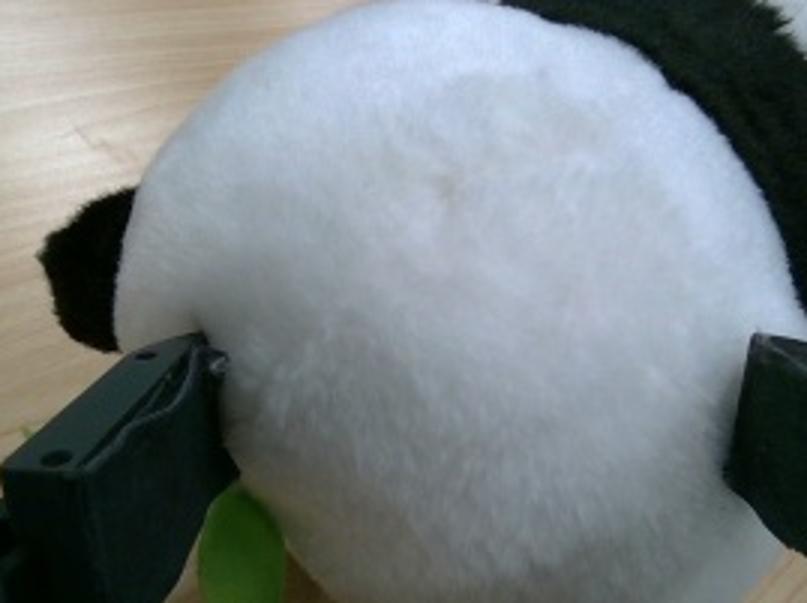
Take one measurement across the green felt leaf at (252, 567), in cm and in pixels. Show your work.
Actual size ≈ 1.6 cm
Edges: (199, 562), (286, 571)
Apparent size = √((286 - 199)² + (571 - 562)²) = 87 px
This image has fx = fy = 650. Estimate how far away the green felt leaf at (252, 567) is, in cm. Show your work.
Distance from the camera = focal length × actual size / apparent size = 650 × 1.6 / 87 = 12.0 cm
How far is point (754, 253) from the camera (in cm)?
9.9
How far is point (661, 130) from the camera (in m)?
0.097
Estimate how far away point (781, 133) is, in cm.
12.4
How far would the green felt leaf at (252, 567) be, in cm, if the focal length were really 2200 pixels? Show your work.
Distance from the camera = focal length × actual size / apparent size = 2200 × 1.6 / 87 = 40.5 cm
